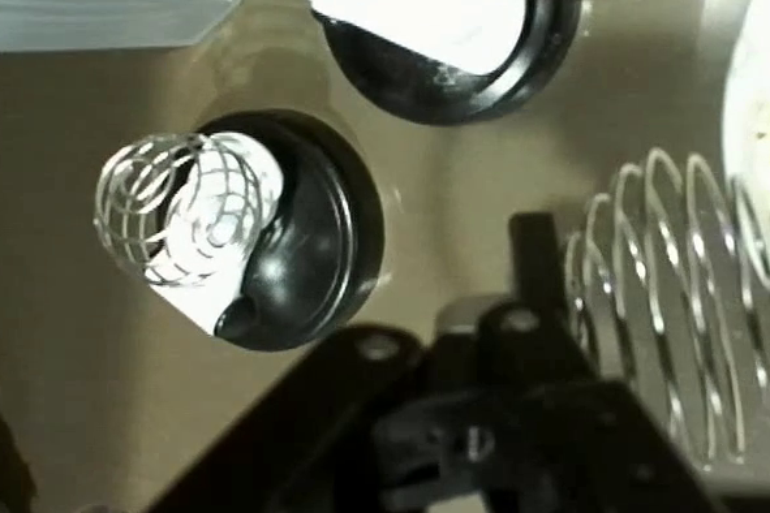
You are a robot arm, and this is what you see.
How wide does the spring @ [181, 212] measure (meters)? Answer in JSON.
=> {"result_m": 0.058}
